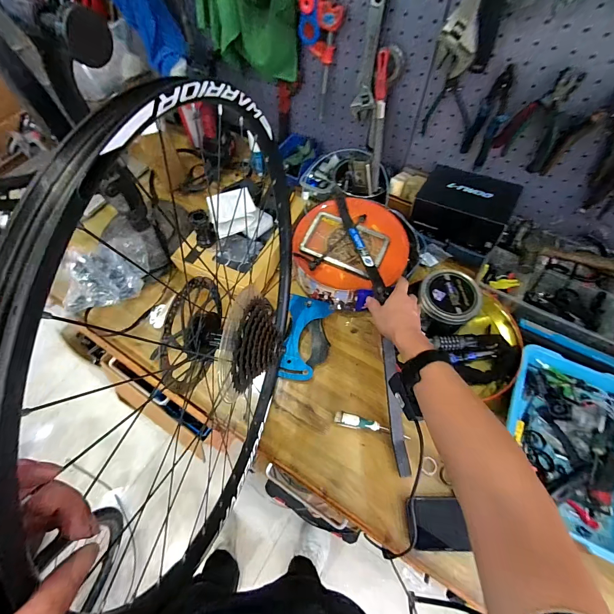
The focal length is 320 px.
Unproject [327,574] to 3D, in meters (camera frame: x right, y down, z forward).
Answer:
(0.073, 0.954, 1.145)

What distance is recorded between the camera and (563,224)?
734mm

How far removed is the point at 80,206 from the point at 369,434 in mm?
609

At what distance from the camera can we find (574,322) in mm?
698

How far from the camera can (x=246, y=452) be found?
1.930 ft

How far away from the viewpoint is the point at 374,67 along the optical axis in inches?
27.03

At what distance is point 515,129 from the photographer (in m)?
0.62

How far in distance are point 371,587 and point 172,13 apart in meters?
1.86

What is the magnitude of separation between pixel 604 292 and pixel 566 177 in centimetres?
26.0

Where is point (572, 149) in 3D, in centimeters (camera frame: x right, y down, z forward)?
(53.4, -31.7, 64.4)

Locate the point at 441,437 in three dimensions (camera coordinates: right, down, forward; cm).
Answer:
(15.3, 14.8, 36.5)

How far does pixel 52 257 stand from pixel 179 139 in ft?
4.06

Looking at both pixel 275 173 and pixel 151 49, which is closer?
pixel 275 173

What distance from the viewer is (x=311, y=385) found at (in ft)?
2.25

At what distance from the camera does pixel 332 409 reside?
0.67 m

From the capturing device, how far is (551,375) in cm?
65.4

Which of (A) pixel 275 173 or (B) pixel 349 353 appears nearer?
(A) pixel 275 173

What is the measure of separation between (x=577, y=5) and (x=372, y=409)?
0.76 m

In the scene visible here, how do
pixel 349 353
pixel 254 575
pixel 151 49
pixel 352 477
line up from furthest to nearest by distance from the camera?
1. pixel 254 575
2. pixel 151 49
3. pixel 349 353
4. pixel 352 477

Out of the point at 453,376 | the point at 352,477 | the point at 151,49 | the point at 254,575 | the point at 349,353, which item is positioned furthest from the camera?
the point at 254,575

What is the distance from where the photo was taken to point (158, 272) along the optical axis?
81.8cm

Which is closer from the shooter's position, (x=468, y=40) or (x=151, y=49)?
(x=468, y=40)

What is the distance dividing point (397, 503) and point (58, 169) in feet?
2.20
